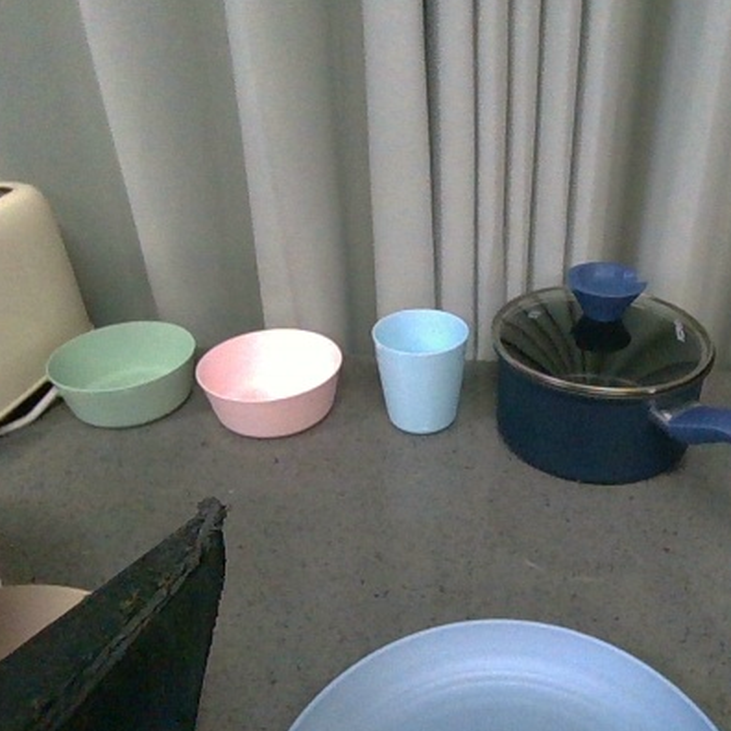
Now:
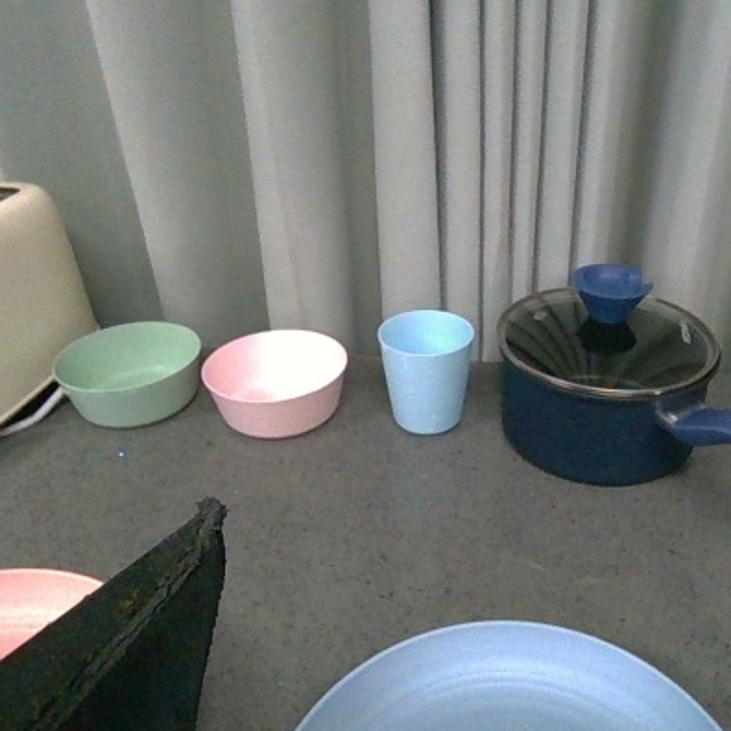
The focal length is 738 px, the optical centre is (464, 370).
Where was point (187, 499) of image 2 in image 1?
[181, 499]
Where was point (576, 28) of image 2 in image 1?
[570, 26]
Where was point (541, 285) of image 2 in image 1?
[536, 283]
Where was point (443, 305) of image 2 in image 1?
[438, 304]
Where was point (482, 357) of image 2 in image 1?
[477, 355]
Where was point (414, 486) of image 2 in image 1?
[409, 485]
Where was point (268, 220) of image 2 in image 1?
[262, 219]
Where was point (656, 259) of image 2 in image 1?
[650, 257]
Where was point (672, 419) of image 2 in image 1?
[666, 418]
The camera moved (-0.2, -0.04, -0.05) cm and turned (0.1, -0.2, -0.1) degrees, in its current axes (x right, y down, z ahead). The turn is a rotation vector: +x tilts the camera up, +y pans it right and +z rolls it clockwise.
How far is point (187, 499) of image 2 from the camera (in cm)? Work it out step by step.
Match in image 1: (181, 499)
Lens distortion: small
With the camera's turn undone = (181, 499) rotated by (-0.1, 0.2, 0.1) degrees = (184, 500)
Shift in x = 184 - 187 = -3 px, too small to triangulate
Depth ~ 53.0 cm
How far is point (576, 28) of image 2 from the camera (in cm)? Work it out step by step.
Match in image 1: (570, 26)
Lens distortion: small
With the camera's turn undone = (570, 26) rotated by (-0.1, 0.2, 0.1) degrees = (573, 28)
Shift in x = 573 - 576 = -3 px, too small to triangulate
Depth ~ 54.1 cm
